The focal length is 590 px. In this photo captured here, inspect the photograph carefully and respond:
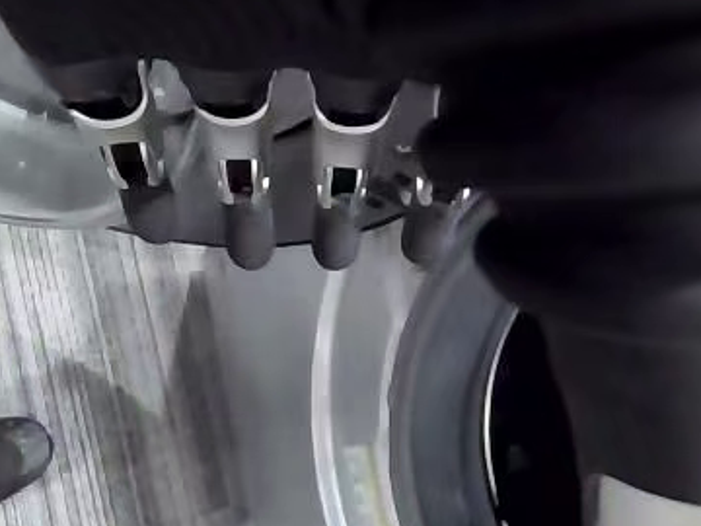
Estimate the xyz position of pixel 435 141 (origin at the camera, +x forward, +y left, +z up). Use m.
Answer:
(0.062, -0.009, 0.012)

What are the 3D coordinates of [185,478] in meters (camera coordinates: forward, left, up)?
(0.613, 0.176, -0.230)

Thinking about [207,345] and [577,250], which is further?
[207,345]

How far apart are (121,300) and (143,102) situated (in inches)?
21.13

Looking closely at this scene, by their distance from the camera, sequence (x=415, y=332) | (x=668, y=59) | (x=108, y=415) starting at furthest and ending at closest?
(x=108, y=415) > (x=415, y=332) > (x=668, y=59)

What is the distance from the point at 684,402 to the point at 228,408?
63.1 cm

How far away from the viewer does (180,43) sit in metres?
0.079

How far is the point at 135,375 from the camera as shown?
62.1 cm

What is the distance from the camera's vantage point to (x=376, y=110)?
0.153 metres

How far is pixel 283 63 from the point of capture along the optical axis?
7.9cm

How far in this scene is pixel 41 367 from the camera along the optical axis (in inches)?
23.22

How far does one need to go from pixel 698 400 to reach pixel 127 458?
0.627 meters

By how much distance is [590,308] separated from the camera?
0.055 meters

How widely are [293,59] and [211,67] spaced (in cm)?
1.3

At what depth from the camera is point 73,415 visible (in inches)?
23.12

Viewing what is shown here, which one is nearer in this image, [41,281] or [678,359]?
[678,359]

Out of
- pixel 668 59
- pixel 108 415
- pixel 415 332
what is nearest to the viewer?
pixel 668 59

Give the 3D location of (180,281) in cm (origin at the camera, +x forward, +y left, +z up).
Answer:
(66.7, 18.9, -2.2)

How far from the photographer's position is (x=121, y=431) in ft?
1.972

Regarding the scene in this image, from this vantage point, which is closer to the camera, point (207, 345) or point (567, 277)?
point (567, 277)

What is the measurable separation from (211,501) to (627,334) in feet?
2.103

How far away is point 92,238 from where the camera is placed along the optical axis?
0.645 meters

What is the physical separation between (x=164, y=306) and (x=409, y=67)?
62.8cm
